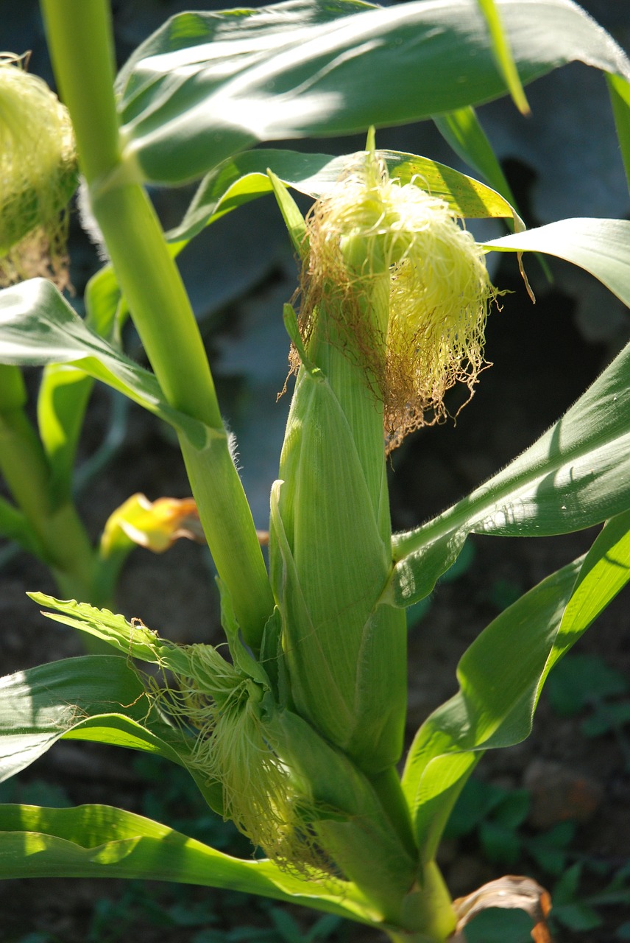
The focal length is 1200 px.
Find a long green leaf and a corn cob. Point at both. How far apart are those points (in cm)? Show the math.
Long green leaf: pixel (323, 177), depth: about 50.4 cm
Corn cob: pixel (340, 429), depth: about 46.3 cm
Gap across the image: about 10.8 cm
Depth gap = 50.4 - 46.3 = 4.1 cm
Total distance = sqrt(gap across the image^2 + depth gap^2) = sqrt(10.8^2 + 4.1^2) = 11.6 cm
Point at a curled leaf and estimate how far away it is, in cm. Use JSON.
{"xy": [151, 524], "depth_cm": 69.7}
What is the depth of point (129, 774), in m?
0.894
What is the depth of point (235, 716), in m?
0.492
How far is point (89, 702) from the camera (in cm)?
50.0
